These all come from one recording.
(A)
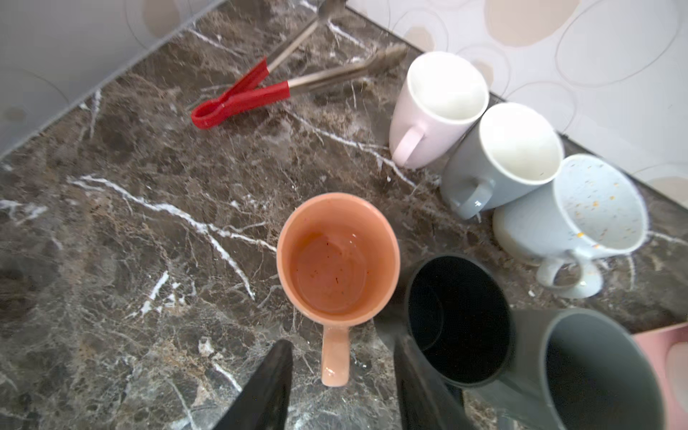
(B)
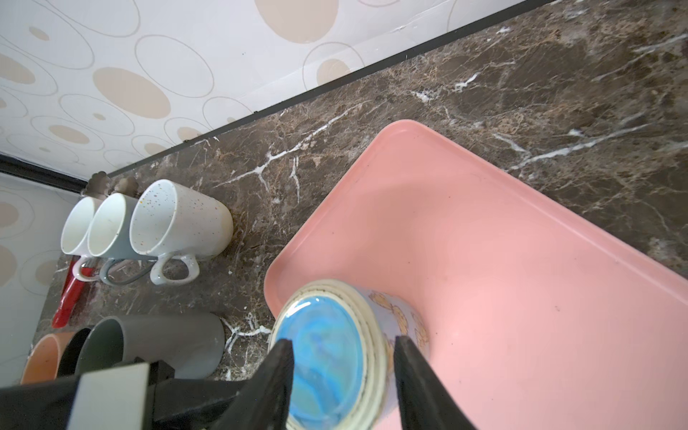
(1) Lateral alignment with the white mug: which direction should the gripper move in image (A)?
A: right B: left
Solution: A
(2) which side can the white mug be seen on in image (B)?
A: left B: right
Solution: A
